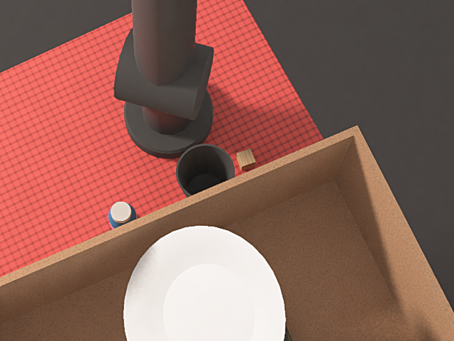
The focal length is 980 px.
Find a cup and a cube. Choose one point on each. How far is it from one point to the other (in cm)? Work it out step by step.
Cup: pixel (203, 168), depth ≈ 154.7 cm
Cube: pixel (245, 159), depth ≈ 155.3 cm
Offset across the image ≈ 6.8 cm
Depth offset = 155.3 - 154.7 = 0.6 cm
Distance = √(offset across the image² + depth offset²) = √(6.8² + 0.6²) = 6.8 cm
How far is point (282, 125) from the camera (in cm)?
159.6
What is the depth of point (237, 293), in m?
1.297
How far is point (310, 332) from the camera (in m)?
1.495
